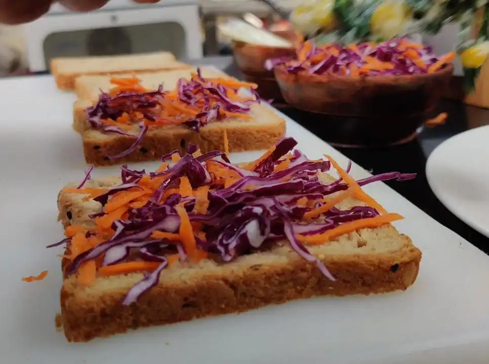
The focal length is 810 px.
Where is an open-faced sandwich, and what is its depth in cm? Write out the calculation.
Pixel: (221, 241)
Opposite edges: (63, 256), (400, 217)
Span in the image = sqrt((400 - 63)^2 + (256 - 217)^2) = 339 px
Real span ≈ 10.6 cm
Distance from the camera = focal length * real span / span in the image = 810 * 10.6 / 339 = 25.3 cm
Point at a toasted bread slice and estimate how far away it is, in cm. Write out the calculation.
Pixel: (232, 279)
Opposite edges: (63, 294), (419, 261)
Span in the image = sqrt((419 - 63)^2 + (294 - 261)^2) = 358 px
Real span ≈ 11.0 cm
Distance from the camera = focal length * real span / span in the image = 810 * 11.0 / 358 = 24.9 cm
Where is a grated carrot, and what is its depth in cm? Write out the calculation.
Pixel: (350, 228)
Opposite edges: (299, 241), (400, 215)
Span in the image = sqrt((400 - 299)^2 + (241 - 215)^2) = 104 px
Real span ≈ 3.4 cm
Distance from the camera = focal length * real span / span in the image = 810 * 3.4 / 104 = 26.5 cm
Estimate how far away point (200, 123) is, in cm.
38.4
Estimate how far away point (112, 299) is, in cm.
23.8
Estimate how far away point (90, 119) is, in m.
0.39
